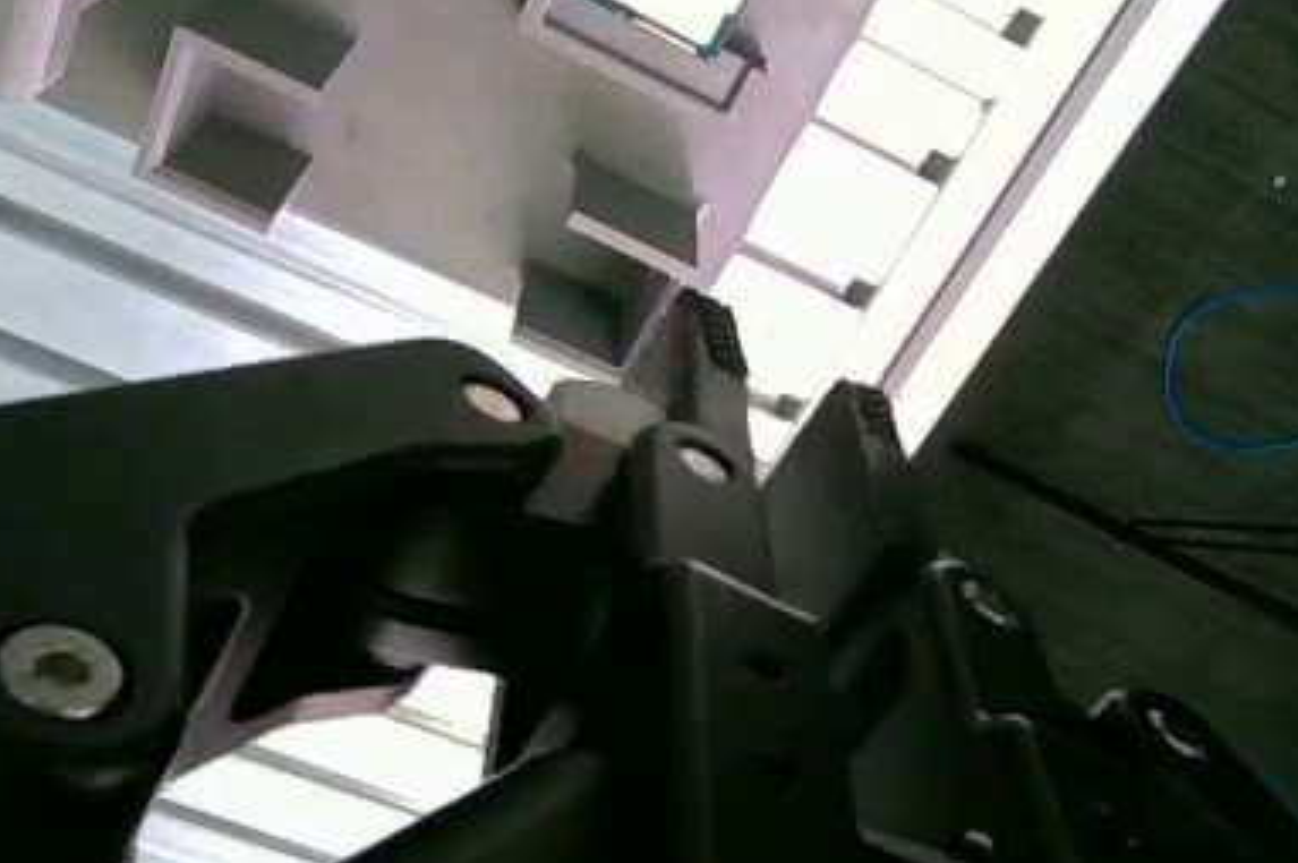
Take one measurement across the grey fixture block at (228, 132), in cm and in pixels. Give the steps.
Real span ≈ 5.0 cm
Edges: (204, 201), (272, 9)
Apparent span = √((272 − 204)² + (201 − 9)²) = 204 px
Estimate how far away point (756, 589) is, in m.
0.109
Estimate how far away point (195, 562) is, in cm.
8.9
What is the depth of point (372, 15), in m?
0.323
